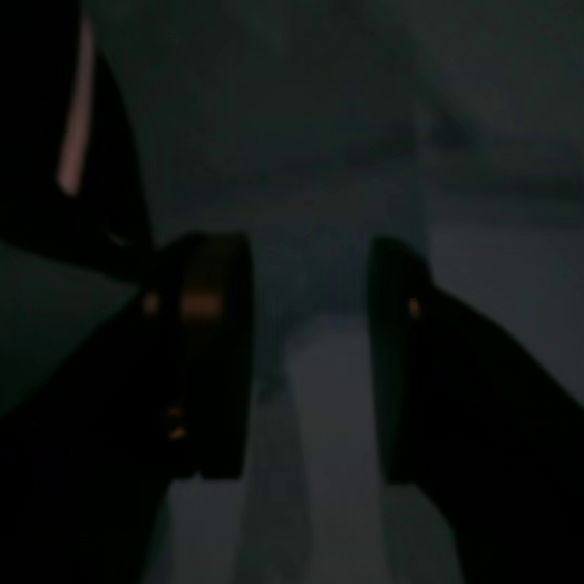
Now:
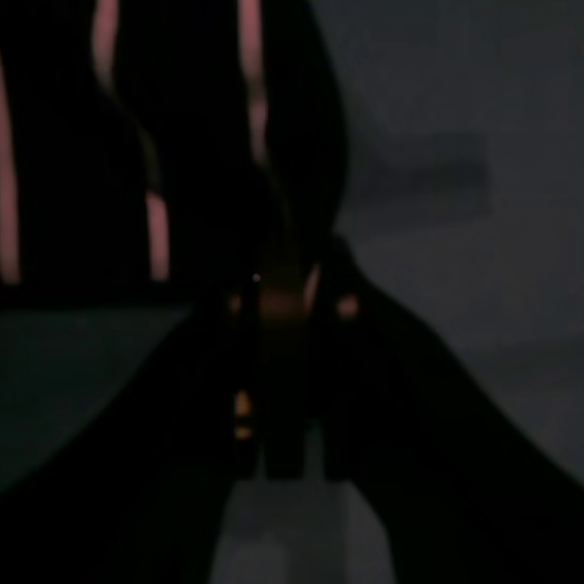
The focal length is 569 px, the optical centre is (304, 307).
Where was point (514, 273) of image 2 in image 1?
[347, 120]
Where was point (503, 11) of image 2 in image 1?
out of view
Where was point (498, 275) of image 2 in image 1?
[331, 124]
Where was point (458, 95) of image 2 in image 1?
out of view
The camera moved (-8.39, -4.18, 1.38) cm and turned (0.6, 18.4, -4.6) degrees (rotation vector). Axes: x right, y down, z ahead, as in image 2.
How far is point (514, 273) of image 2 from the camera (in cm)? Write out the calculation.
In image 1: (347, 120)
Lens distortion: small
Corrected for the turn = (347, 120) rotated by (-0.6, -18.4, 4.6) degrees = (177, 119)
Shift in x = 177 - 514 = -337 px
Pixels from centre = 177 - 304 = -127 px
Depth = (focal length × move right - pixels from centre × move ahead) / shift = (569 × (-8.39) - (-127) × 1.38) / (-337) = (-4773.91 - (-175.26)) / (-337) = -4598.65 / (-337) = 13.6 cm
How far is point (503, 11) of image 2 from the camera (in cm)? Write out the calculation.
In image 1: out of view, so can't triangulate
Depth ≈ 13.3 cm
